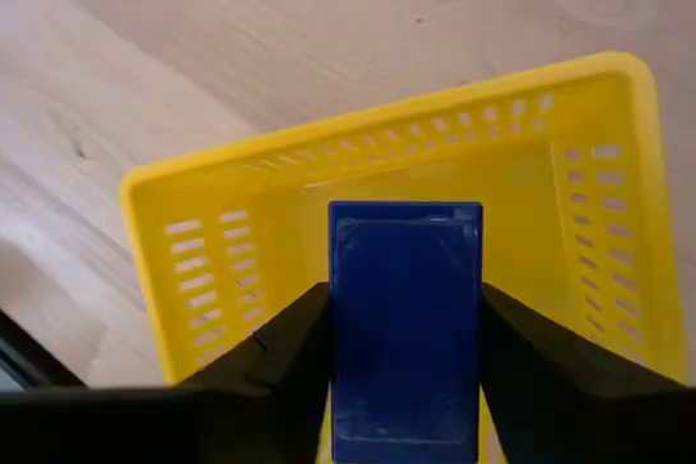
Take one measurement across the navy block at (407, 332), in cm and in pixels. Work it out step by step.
True size ≈ 3.1 cm
Edge pixels: (334, 332), (478, 332)
Size in the image = 478 - 334 = 144 px
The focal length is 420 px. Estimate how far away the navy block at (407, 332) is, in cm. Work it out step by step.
Distance from the camera = focal length · true size / size in the image = 420 · 3.1 / 144 = 9.0 cm
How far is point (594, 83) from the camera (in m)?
0.093
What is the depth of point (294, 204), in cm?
17.5
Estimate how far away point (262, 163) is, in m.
0.124
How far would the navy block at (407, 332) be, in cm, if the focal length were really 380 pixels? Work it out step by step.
Distance from the camera = focal length · true size / size in the image = 380 · 3.1 / 144 = 8.2 cm
